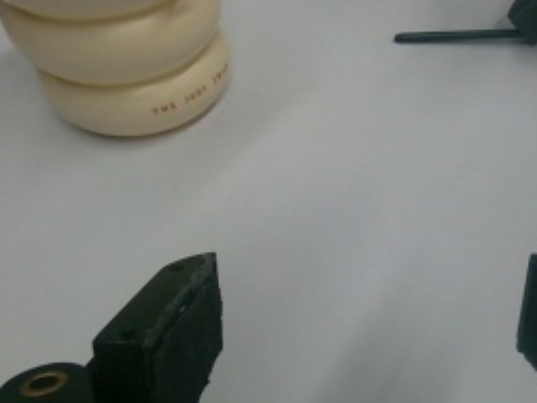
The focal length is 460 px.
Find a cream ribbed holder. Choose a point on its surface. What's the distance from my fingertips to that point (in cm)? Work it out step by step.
Where the fingertips would meet: pixel (370, 285), depth ≈ 11.4 cm
Cream ribbed holder: pixel (126, 56), depth ≈ 20.6 cm
Forward = object depth − fingertip depth = 20.6 − 11.4 = 9.2 cm
Right of the fingertips ≈ -10.2 cm
Down from the fingertips ≈ -9.7 cm
Straight-line distance = √(forward² + right² + down²) = √(9.2² + (-10.2)² + (-9.7)²) = 16.8 cm
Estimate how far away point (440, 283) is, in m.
0.208
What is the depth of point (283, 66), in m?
0.288
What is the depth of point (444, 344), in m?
0.192
